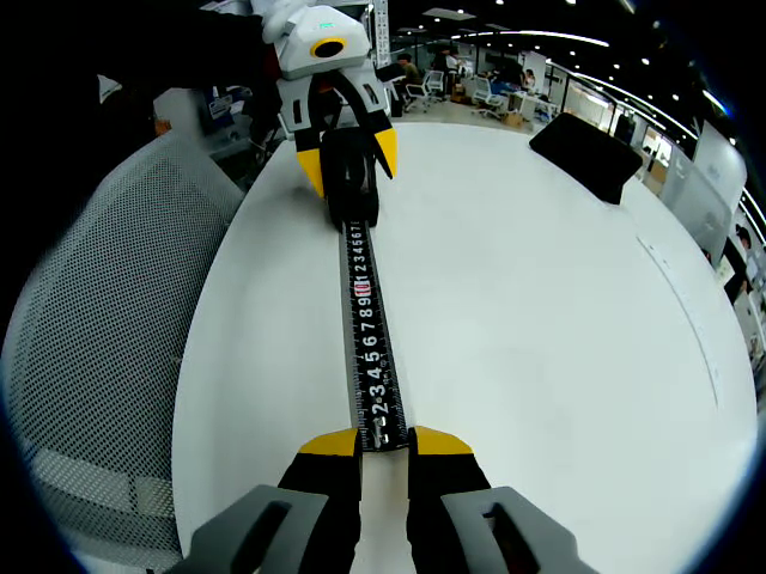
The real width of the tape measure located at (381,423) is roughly 3 cm.
